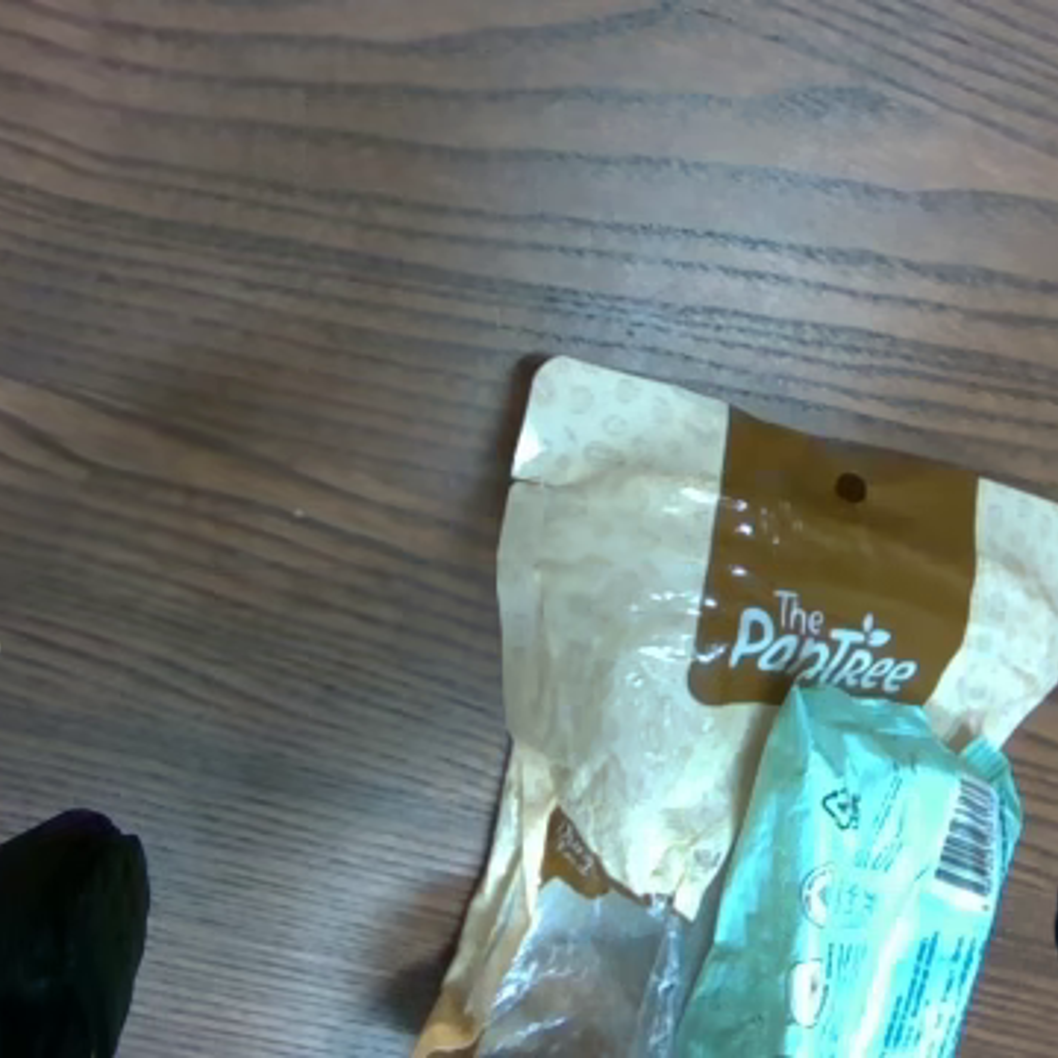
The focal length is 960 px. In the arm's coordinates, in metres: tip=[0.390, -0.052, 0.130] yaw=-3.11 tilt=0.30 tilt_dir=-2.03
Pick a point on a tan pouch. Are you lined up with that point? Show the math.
Tan pouch: pixel (745, 556)
Going straight down, the gripper lands at: (514, 595)
Offset right in the image ≈ 0.047 m
Offset up in the image ≈ 0.008 m
Image right, in the arm's axes = (cos(yaw), sin(yaw)) = (cos(-3.11), sin(-3.11)) = (-1.000, -0.032)
Image up, in the arm's axes = (-sin(yaw), cos(yaw)) = (0.032, -1.000)
Move = offset right · image right + offset up · image up = 0.047 · (-1.000, -0.032) + 0.008 · (0.032, -1.000) = (-0.047, -0.010) m
New position = tip + move = (0.390, -0.052) + (-0.047, -0.010) = (0.343, -0.062) m
Length of the move = √((-0.047)² + (-0.010)²) = 0.048 m
Lined up (within 0.02 m)? 0.048 ≥ 0.02, so no
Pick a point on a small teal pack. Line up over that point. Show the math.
Small teal pack: pixel (868, 868)
Going straight down, the gripper lands at: (514, 595)
Offset right in the image ≈ 0.072 m
Offset up in the image ≈ -0.056 m
Image right, in the arm's axes = (cos(yaw), sin(yaw)) = (cos(-3.11), sin(-3.11)) = (-1.000, -0.032)
Image up, in the arm's axes = (-sin(yaw), cos(yaw)) = (0.032, -1.000)
Move = offset right · image right + offset up · image up = 0.072 · (-1.000, -0.032) + (-0.056) · (0.032, -1.000) = (-0.074, 0.054) m
New position = tip + move = (0.390, -0.052) + (-0.074, 0.054) = (0.316, 0.002) m
Length of the move = √((-0.074)² + 0.054²) = 0.092 m
Lined up to begin with (within 0.02 m)? 0.092 ≥ 0.02, so no
